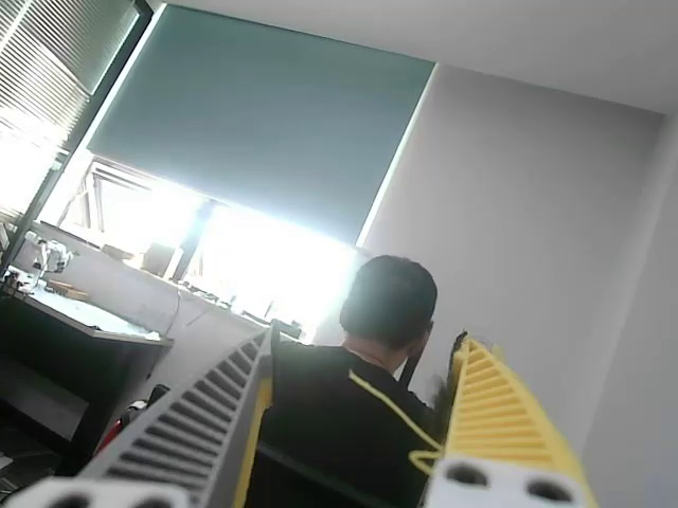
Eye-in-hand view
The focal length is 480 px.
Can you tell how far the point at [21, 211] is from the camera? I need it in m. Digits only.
1.96
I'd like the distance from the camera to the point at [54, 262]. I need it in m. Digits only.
2.10
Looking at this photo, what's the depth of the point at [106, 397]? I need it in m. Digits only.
1.91
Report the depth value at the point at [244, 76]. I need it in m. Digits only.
2.07
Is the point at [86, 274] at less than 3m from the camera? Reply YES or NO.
YES
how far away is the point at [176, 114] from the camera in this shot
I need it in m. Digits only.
2.10
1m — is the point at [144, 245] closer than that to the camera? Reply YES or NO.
NO
